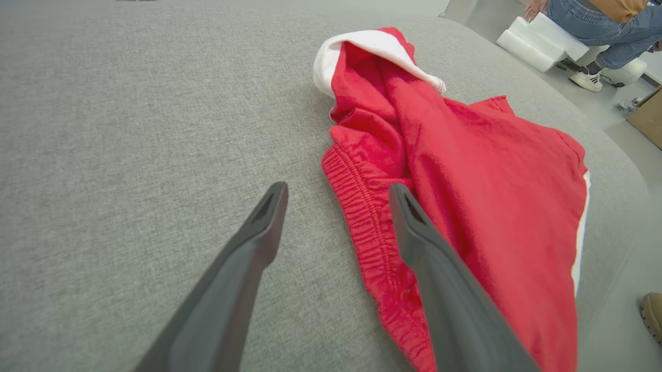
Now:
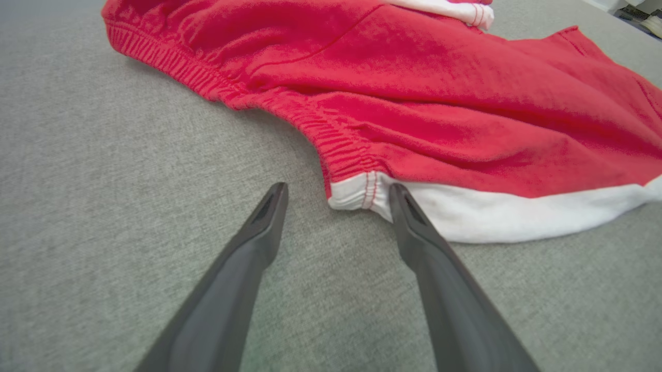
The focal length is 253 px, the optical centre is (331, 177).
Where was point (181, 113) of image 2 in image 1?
[95, 131]
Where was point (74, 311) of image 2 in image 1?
out of view
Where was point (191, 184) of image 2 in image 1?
[90, 201]
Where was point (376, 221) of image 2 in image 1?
hidden
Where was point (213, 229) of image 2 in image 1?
[103, 243]
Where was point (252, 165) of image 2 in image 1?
[153, 186]
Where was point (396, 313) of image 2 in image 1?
[257, 324]
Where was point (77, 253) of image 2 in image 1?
out of view
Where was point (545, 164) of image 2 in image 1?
hidden
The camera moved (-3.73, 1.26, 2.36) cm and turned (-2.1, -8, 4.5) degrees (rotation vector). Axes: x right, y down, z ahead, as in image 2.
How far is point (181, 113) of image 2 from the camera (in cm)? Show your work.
Match in image 1: (95, 131)
Lens distortion: too large to triangulate
Depth ≈ 13.5 cm
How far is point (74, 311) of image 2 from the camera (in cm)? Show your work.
Match in image 1: out of view, so can't triangulate
Depth ≈ 8.2 cm
